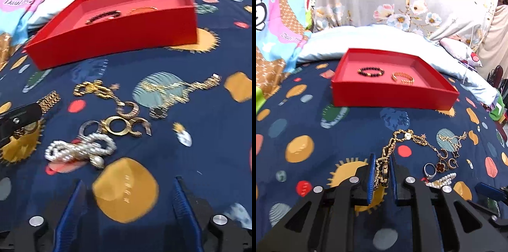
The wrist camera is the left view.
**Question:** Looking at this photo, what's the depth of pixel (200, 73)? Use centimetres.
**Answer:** Roughly 18.1 centimetres from the viewpoint.

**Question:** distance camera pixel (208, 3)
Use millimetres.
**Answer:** 289 millimetres, roughly.

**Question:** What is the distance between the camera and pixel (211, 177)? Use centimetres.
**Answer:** The camera is 12.0 centimetres from pixel (211, 177).

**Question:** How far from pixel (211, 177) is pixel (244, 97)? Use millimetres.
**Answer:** Around 81 millimetres.

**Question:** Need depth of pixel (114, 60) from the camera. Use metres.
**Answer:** Depth: 0.233 metres.

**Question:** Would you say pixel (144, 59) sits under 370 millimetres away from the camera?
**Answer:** Yes

